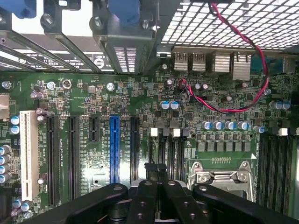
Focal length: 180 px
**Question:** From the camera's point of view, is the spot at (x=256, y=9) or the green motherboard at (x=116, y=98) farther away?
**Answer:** the green motherboard at (x=116, y=98)

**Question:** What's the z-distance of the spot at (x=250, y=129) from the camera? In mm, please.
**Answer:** 204 mm

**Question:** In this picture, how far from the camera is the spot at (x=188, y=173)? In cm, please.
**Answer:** 19.9 cm

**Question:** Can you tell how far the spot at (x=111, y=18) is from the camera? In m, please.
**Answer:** 0.078 m

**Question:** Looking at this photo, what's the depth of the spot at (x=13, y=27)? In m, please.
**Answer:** 0.078 m

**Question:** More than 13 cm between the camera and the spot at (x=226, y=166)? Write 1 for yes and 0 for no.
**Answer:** 1

